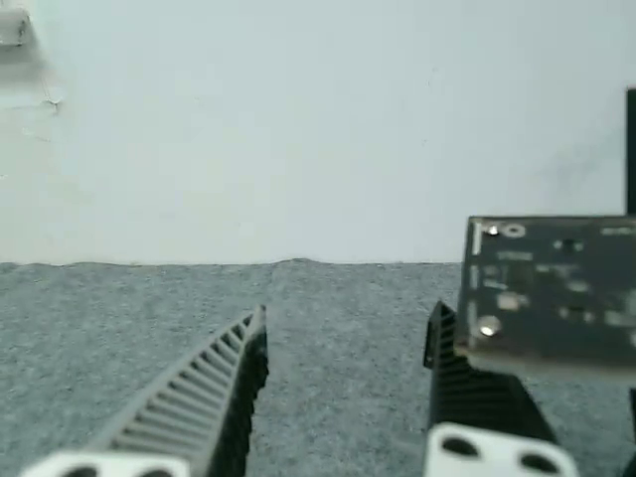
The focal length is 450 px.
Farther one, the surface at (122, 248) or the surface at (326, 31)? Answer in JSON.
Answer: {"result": "surface at (122, 248)"}
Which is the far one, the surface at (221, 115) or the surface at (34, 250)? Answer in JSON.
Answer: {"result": "surface at (34, 250)"}
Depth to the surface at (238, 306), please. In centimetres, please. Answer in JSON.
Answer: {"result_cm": 40.8}
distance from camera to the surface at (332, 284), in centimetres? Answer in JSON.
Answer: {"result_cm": 43.2}
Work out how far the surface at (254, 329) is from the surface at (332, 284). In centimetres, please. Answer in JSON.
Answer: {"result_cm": 32.2}
